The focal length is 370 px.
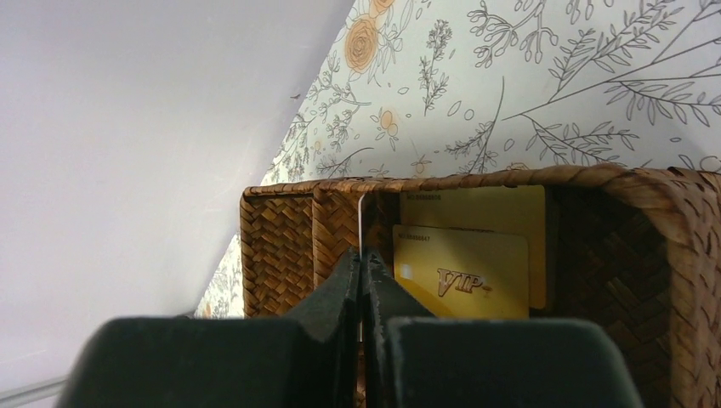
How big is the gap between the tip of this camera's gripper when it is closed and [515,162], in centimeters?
9.7

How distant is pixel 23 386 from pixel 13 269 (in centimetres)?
52.4

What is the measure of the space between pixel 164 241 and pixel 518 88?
459mm

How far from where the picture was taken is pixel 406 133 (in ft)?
0.804

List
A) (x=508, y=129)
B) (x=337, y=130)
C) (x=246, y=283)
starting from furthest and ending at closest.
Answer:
(x=337, y=130) → (x=246, y=283) → (x=508, y=129)

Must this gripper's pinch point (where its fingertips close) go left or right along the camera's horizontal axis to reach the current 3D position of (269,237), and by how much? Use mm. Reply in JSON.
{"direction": "left", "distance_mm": 70}

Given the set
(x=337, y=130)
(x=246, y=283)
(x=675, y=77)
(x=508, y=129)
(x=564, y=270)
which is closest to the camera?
(x=675, y=77)

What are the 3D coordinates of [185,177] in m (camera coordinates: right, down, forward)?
(-0.187, -0.033, 0.383)

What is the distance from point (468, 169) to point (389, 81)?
0.293 ft

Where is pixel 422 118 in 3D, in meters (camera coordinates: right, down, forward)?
(0.037, -0.057, 0.233)

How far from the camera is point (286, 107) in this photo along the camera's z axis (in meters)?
0.355

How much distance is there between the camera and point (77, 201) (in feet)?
1.138

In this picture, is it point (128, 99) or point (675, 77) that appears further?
point (128, 99)

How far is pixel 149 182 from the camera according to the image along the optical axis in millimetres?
367

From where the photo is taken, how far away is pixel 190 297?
0.685 m

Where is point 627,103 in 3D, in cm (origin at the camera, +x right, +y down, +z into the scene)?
(10.7, -4.3, 14.8)

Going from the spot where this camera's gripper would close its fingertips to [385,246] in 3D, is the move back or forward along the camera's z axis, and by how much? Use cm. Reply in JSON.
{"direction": "forward", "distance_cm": 4.2}

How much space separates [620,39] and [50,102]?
1.112ft

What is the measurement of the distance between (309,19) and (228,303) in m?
0.441

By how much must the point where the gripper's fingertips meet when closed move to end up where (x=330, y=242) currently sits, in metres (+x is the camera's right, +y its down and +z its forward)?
(-0.017, 0.000, 0.047)

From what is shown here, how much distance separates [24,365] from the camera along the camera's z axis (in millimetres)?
633

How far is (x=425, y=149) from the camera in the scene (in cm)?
23.4

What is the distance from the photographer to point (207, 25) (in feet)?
0.825

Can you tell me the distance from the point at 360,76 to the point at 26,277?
448mm

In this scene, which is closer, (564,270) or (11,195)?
(564,270)

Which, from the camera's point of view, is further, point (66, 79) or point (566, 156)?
point (66, 79)

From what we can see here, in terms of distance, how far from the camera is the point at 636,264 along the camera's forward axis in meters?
0.143
